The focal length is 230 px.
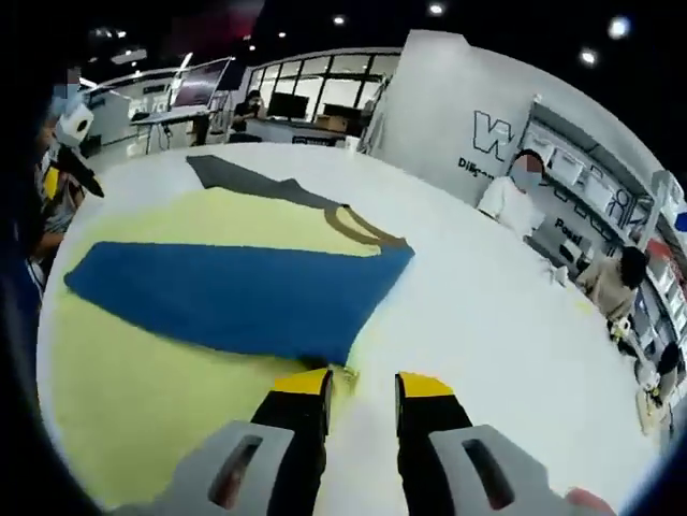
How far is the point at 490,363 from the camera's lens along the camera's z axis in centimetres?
19.1

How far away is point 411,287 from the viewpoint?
0.854 ft

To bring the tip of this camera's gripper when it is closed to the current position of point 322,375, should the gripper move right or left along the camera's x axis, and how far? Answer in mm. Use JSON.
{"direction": "left", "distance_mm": 28}

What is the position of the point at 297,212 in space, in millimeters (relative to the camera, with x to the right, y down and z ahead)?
(-89, -85, 325)

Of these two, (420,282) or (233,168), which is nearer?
(420,282)

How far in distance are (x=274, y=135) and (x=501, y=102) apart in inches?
103.78

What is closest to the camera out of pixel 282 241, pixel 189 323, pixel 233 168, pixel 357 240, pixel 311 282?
pixel 189 323

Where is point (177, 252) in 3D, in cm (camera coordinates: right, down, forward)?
(-18.8, -1.8, 18.3)

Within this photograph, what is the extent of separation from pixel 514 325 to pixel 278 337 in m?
0.305

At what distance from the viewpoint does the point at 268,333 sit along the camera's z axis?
151 millimetres

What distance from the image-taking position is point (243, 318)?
155 mm

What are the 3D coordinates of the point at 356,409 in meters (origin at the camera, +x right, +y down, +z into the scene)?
(0.000, 0.093, 0.130)

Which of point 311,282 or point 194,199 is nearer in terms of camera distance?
point 311,282

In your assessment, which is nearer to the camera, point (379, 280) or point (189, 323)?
point (189, 323)

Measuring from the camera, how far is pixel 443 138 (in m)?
2.221

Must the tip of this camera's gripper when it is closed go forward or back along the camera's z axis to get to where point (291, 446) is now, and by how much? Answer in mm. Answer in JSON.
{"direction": "back", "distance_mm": 76}

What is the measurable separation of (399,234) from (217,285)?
0.947 feet

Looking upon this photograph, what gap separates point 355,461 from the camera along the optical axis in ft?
0.325

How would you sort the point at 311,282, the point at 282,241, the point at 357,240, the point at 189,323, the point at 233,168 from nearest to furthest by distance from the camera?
the point at 189,323 → the point at 311,282 → the point at 282,241 → the point at 357,240 → the point at 233,168

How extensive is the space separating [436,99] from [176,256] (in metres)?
2.938

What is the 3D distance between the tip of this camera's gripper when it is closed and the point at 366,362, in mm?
39

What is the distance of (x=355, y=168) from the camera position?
2.421 feet

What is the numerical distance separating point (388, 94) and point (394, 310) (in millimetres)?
3056

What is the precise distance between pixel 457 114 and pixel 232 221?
2.784 meters

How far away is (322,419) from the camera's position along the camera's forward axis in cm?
7.1

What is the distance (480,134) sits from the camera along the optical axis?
6.460 feet

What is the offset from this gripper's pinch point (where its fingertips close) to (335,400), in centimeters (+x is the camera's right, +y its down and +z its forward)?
(-2.5, 3.0, 0.2)
